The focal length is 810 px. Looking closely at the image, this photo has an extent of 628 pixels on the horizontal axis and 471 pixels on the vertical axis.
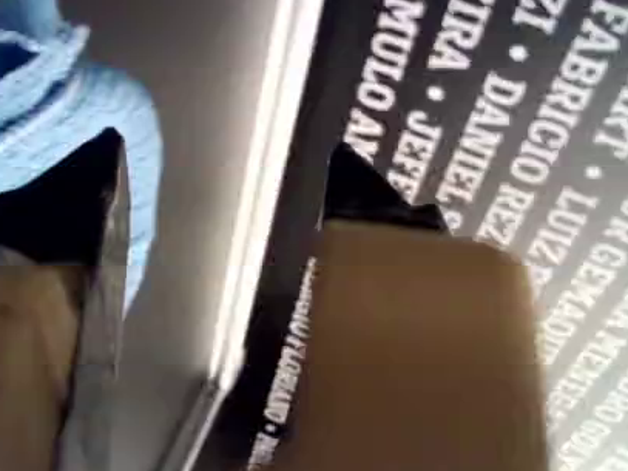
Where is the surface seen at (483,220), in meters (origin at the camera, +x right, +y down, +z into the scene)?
(0.144, -0.013, 0.711)

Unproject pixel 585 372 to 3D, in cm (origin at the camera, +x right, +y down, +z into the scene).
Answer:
(25.9, 13.1, 80.4)

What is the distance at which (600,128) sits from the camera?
0.616 meters

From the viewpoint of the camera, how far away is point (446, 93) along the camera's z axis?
24.96 inches

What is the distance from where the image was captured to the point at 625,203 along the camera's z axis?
655 mm

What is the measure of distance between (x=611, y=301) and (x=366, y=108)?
0.276m

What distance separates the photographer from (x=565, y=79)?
59.7cm

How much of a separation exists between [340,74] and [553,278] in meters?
0.264

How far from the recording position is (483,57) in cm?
60.4

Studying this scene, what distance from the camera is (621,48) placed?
1.865ft

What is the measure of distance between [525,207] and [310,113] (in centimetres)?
19.3

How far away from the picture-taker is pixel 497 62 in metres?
0.604

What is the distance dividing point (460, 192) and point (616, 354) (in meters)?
0.225

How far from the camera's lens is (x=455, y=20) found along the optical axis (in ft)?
1.936

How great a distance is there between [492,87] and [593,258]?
18.4 centimetres

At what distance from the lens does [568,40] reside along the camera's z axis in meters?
0.576

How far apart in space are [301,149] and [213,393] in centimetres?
28.5

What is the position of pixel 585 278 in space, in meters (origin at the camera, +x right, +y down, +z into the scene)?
(0.233, 0.037, 0.722)
